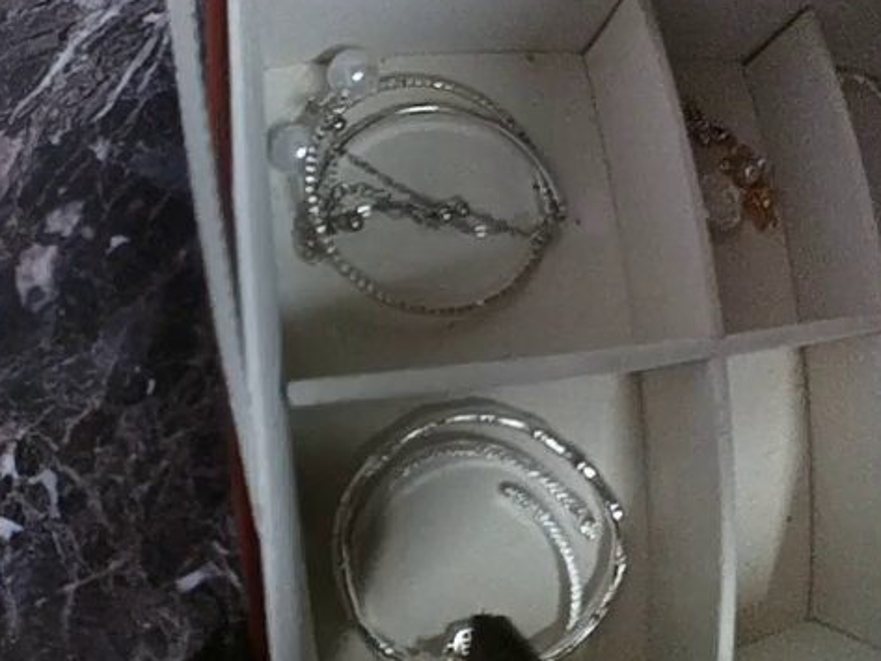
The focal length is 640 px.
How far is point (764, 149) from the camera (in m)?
0.152
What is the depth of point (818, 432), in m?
0.138
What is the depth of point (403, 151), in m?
0.146
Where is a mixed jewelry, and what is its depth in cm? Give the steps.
Position in the image: (310, 148)
Opposite edges: (296, 121), (539, 259)
Span in pixels = √((539 − 296)² + (259 − 121)²) = 279 px
Real span ≈ 6.5 cm
Depth = focal length × real span ÷ span in pixels = 640 × 6.5 ÷ 279 = 14.9 cm
